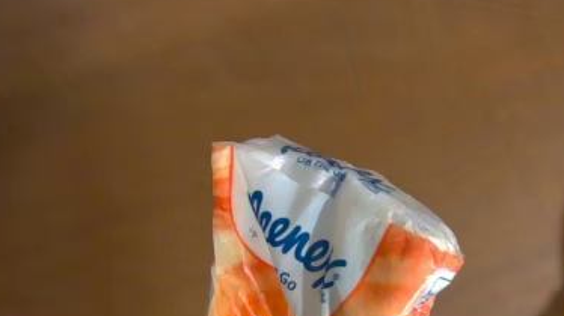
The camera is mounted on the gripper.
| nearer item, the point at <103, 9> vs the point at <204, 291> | the point at <204, 291> |
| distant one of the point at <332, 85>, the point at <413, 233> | the point at <332, 85> |
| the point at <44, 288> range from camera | 0.345 m |
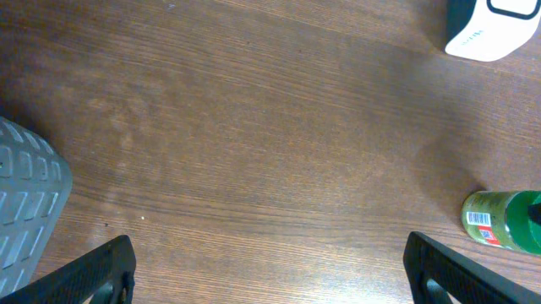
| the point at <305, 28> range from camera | 0.365 m |
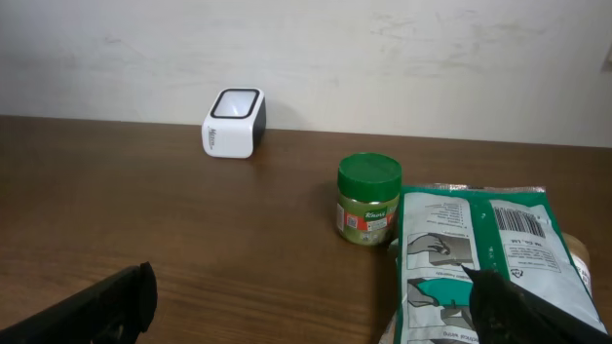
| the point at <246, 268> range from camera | 0.328 m |
